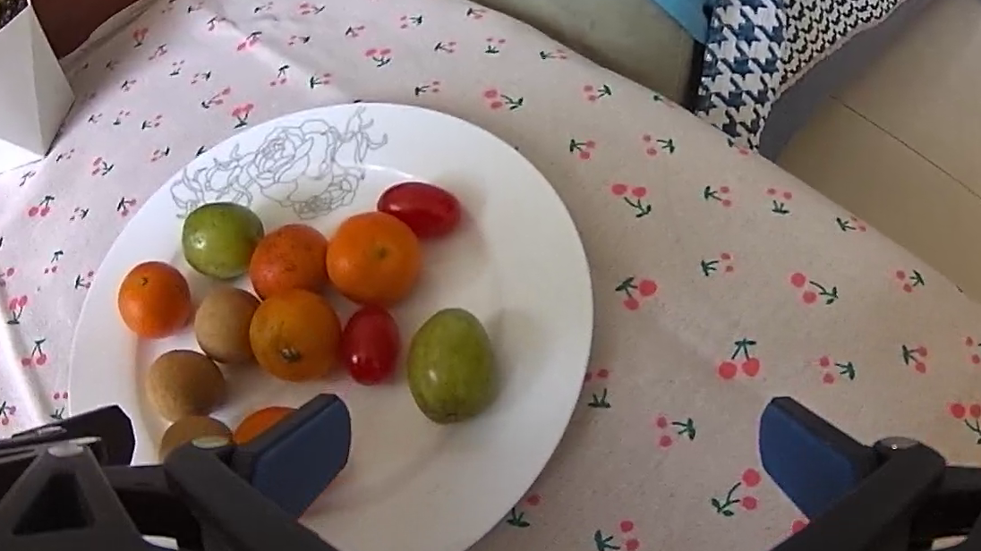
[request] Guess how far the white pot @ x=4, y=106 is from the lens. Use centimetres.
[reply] Its depth is about 27.1 centimetres.
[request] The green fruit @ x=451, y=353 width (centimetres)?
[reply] I'd put it at 2.6 centimetres.
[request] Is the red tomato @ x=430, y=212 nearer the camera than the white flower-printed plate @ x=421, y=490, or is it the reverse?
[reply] It's the white flower-printed plate.
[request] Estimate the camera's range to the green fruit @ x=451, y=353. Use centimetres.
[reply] Its depth is about 19.1 centimetres.
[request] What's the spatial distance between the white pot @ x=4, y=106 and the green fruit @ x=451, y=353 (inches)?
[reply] ~12.1 inches
